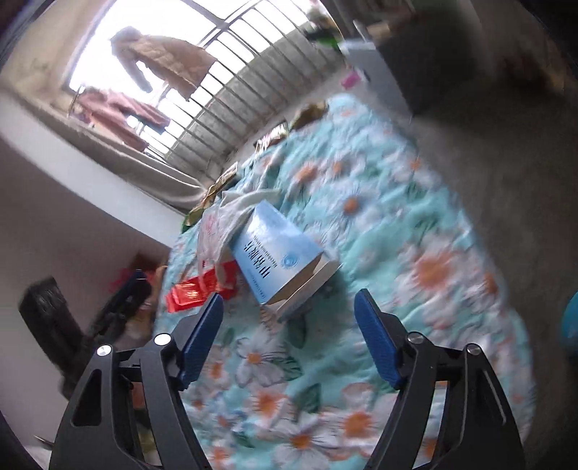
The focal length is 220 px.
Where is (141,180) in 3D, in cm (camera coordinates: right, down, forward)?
(-93.8, -37.8, 117.8)

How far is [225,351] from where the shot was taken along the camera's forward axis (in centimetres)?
24.3

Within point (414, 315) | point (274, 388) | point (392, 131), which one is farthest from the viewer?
point (392, 131)

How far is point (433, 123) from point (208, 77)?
1.926m

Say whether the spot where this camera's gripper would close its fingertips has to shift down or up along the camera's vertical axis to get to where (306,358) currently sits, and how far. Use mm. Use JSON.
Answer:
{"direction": "down", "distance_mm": 66}

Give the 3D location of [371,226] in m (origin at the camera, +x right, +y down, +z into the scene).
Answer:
(0.077, -0.011, 0.193)

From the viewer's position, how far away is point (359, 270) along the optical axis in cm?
18.2

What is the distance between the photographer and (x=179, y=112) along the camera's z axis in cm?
180.0

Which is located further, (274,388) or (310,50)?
(310,50)

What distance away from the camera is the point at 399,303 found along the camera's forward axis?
14.7 centimetres

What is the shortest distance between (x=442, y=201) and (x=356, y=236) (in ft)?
0.289

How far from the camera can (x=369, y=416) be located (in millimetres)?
116

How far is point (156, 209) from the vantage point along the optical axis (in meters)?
1.203

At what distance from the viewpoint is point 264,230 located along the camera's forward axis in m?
0.239

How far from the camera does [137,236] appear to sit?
3.359 ft

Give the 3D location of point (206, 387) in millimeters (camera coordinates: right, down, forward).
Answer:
(-109, 198, 237)

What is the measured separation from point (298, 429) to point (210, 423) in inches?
5.73

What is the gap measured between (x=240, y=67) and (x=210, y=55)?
414 millimetres

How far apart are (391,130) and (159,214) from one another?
1337mm

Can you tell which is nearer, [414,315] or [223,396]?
[414,315]

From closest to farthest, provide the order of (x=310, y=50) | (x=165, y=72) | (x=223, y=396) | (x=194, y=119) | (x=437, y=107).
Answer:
(x=223, y=396) < (x=437, y=107) < (x=165, y=72) < (x=310, y=50) < (x=194, y=119)

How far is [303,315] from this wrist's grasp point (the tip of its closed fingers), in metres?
0.075

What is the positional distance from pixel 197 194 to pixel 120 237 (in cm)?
64.3

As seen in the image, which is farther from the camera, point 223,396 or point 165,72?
point 165,72

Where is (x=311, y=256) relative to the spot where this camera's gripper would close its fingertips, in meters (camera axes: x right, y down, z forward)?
(0.019, -0.022, 0.056)

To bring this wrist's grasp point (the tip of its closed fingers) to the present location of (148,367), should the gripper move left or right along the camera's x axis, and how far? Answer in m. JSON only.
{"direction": "left", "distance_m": 0.048}

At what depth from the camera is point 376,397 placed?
4.78 inches
